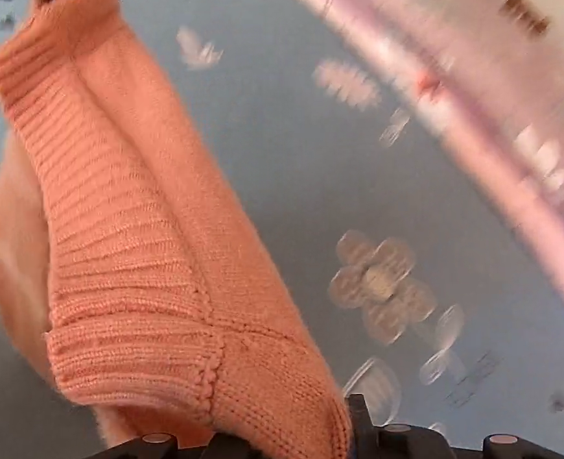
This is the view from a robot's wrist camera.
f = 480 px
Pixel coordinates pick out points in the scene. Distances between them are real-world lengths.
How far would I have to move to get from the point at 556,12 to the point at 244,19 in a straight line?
Roughly 1789 mm in a straight line.
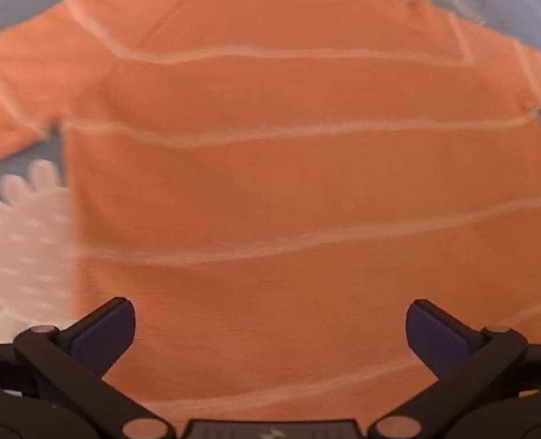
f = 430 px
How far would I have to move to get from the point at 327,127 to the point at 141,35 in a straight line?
Roughly 176 mm in a straight line.
